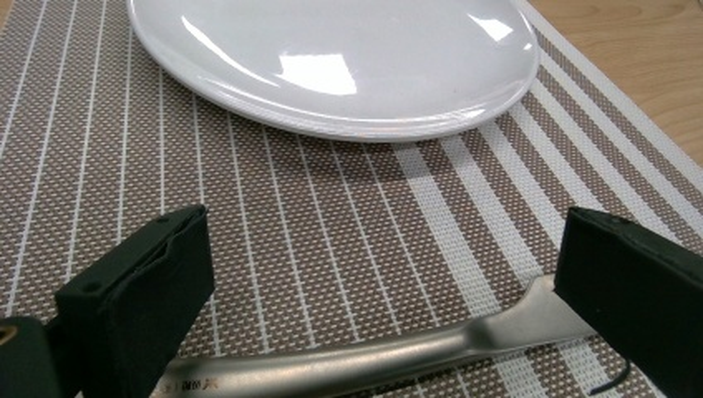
What is the depth value of the woven placemat seen at (332, 232)?
12.4 cm
What depth does the camera see the spot at pixel (330, 121) at?
12.9 cm
How far is the spot at pixel (460, 171) from me, looking through this camera?
15.0 cm
The spot at pixel (461, 239): more than 9 cm from the lens or not?
yes
How far away from the viewer does the spot at pixel (300, 38) sit?
18.1 cm
